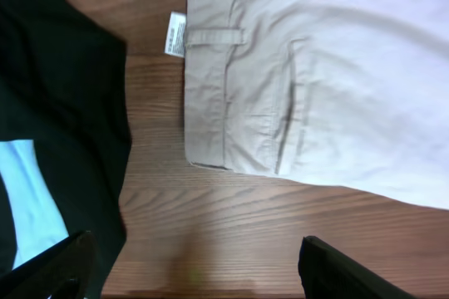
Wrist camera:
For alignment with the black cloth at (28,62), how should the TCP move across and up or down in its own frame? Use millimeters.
161 mm left; 35 mm up.
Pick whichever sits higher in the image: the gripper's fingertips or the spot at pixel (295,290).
The gripper's fingertips.
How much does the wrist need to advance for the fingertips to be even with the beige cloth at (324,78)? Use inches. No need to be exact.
About 7 in.
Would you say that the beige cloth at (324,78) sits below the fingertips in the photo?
No.
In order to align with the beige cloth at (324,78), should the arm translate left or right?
Right.
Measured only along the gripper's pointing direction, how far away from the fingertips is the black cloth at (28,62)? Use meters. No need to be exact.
About 0.19 m.
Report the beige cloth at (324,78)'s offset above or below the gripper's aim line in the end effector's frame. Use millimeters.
24 mm up.
